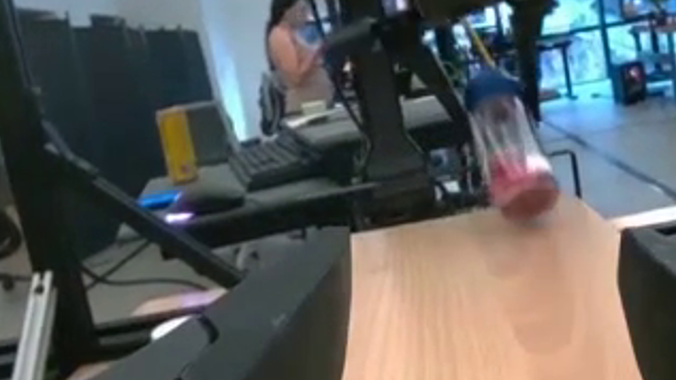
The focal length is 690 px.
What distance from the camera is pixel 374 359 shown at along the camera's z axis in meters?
0.29

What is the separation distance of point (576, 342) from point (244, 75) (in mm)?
5033

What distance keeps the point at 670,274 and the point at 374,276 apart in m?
0.31

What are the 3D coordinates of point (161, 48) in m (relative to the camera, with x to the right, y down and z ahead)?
(-1.249, -1.022, 5.082)

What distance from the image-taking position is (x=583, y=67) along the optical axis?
5006 millimetres

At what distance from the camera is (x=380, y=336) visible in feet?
1.03

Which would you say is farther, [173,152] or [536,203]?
[173,152]

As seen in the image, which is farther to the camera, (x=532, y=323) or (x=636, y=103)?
(x=636, y=103)

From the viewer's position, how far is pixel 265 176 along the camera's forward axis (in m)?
1.23

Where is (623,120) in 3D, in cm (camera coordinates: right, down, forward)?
(214.3, -51.3, 494.2)

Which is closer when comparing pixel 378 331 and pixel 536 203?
pixel 378 331

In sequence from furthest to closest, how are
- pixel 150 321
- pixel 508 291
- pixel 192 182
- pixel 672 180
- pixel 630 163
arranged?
pixel 630 163 → pixel 672 180 → pixel 192 182 → pixel 150 321 → pixel 508 291

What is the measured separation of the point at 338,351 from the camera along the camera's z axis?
0.316 ft

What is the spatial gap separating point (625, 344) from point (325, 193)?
2.827 feet

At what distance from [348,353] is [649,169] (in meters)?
3.75

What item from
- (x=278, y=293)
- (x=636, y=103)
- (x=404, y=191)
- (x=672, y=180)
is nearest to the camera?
(x=278, y=293)

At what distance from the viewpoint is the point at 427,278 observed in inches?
14.61

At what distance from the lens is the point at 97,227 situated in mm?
807

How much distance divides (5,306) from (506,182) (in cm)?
406.9

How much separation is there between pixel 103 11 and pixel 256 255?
444.0 centimetres

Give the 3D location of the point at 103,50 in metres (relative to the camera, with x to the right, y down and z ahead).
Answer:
(-1.537, -0.935, 4.753)

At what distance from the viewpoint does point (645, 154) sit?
395.6cm

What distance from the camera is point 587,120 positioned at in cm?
500.0
